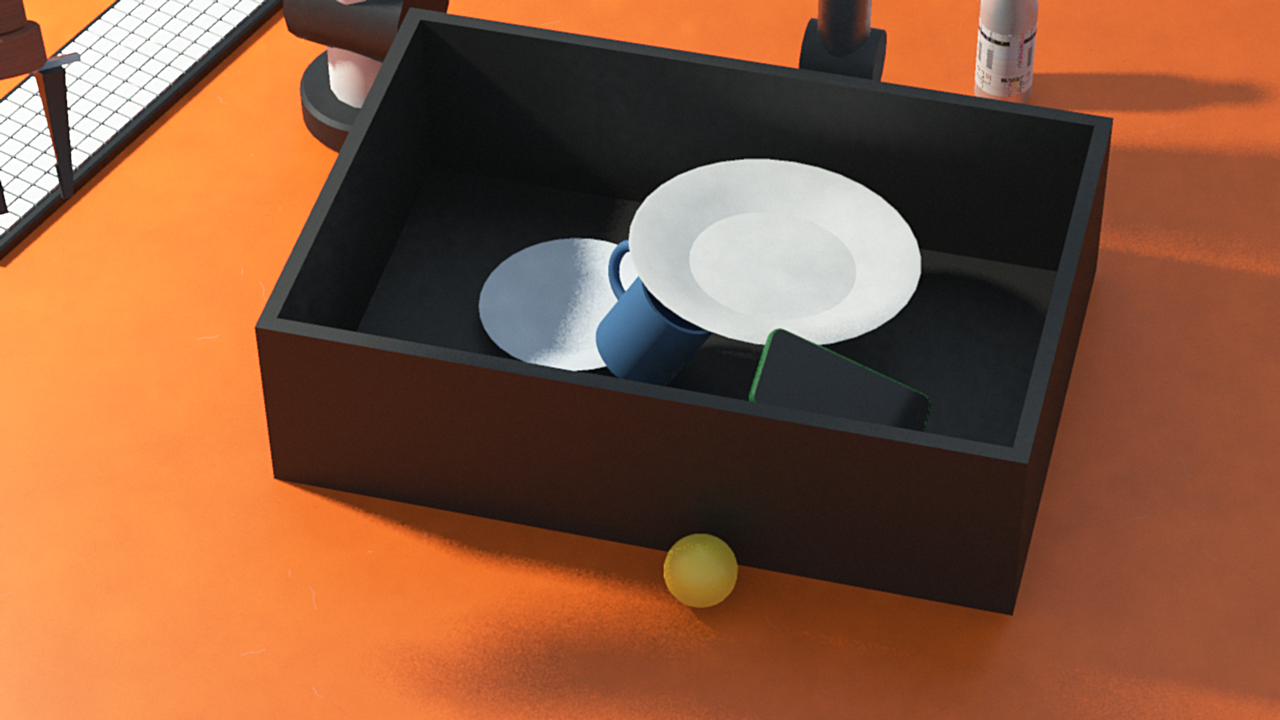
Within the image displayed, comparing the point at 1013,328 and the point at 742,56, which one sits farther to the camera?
the point at 742,56

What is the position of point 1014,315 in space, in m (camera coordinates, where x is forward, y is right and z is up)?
(2.865, 0.313, 0.037)

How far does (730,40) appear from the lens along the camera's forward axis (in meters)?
3.130

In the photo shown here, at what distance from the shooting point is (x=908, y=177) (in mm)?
2872

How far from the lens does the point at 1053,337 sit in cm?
260.8

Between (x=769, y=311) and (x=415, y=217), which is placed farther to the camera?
(x=415, y=217)

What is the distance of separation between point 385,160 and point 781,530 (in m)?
0.492

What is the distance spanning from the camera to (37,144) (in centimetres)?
301.4

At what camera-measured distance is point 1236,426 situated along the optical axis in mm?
2775

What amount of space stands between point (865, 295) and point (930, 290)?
0.509ft

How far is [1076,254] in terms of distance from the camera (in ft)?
8.770

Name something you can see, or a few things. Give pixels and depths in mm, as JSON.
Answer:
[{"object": "phone", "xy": [833, 385], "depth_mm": 2668}, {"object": "ball", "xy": [700, 570], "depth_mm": 2604}]

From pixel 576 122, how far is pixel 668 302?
0.922 ft

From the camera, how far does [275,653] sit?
261.6cm

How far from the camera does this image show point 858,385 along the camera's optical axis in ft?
8.780

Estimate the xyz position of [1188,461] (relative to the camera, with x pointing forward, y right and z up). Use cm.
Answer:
(274.8, 44.0, -8.1)

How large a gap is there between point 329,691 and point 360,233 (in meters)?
0.425

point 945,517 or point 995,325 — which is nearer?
point 945,517
